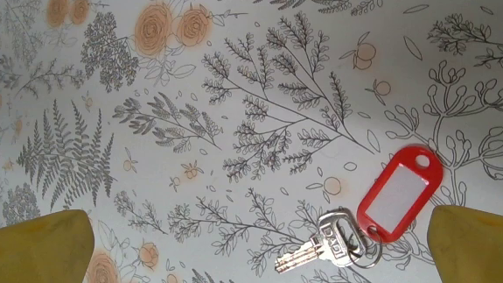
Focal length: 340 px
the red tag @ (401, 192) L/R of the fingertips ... right
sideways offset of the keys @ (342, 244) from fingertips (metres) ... right by 0.041
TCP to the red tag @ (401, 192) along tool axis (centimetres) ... 5.2
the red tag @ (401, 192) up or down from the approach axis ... down
